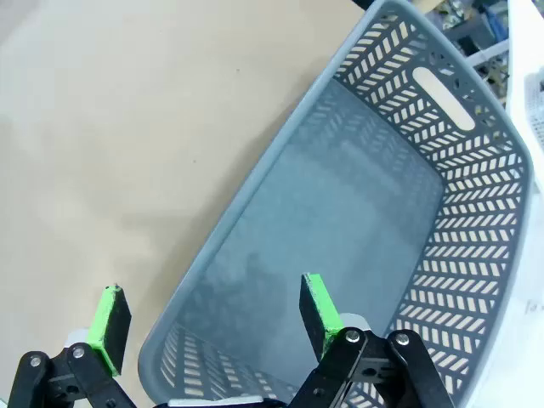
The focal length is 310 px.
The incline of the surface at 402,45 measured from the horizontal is 87 deg.
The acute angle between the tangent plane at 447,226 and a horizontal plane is 89 deg.
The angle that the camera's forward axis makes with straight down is 20 deg.
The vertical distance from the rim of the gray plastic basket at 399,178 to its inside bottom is 11.8 cm.
